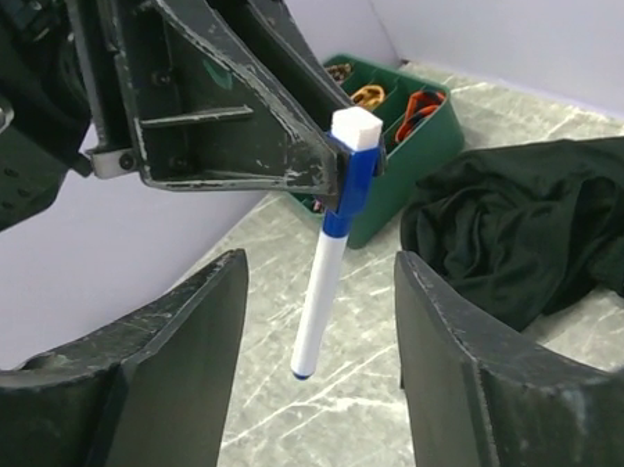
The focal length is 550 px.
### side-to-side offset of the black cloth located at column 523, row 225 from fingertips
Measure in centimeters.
18.1 cm right

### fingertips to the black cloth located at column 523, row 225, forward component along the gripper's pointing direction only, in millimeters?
232 mm

